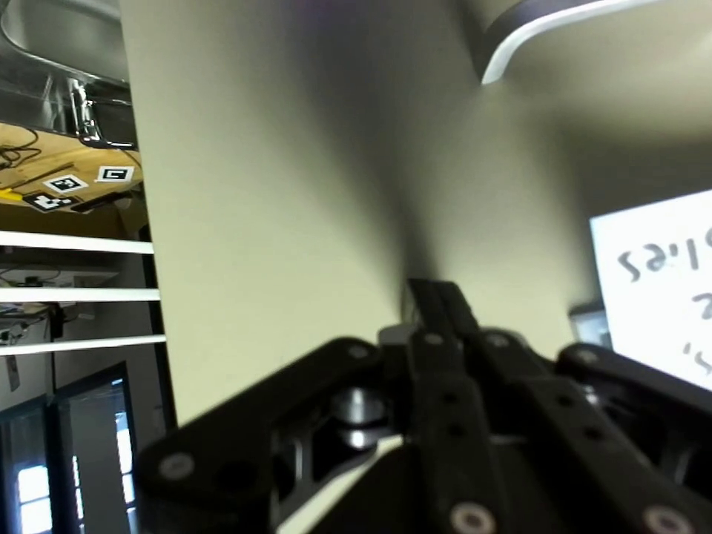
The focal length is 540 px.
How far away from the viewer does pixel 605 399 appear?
0.116 meters

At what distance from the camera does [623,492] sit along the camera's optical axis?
7.5cm

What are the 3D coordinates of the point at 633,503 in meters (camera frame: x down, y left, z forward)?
(0.031, -0.036, 0.073)

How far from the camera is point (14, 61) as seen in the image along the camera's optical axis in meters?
0.880

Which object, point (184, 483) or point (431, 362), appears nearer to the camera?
point (184, 483)

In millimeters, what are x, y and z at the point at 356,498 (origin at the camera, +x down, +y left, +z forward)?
(35, 0, 83)

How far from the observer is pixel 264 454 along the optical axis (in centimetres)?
9.0

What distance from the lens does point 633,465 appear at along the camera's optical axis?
0.080 m

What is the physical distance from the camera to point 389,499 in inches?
3.24

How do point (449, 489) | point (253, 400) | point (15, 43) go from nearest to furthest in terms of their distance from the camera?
1. point (449, 489)
2. point (253, 400)
3. point (15, 43)

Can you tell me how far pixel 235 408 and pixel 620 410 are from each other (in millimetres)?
78

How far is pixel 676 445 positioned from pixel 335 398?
0.216 feet

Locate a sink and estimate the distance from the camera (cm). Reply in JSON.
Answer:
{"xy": [61, 44], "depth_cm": 91.0}

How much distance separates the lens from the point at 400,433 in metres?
0.125

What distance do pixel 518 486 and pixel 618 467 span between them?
0.015 metres

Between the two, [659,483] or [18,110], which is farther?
[18,110]

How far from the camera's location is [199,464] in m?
0.085

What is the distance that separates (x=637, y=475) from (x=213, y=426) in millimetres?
66
